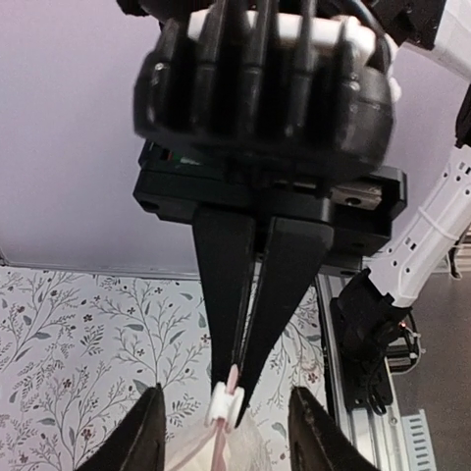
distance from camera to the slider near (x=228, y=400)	97 millimetres
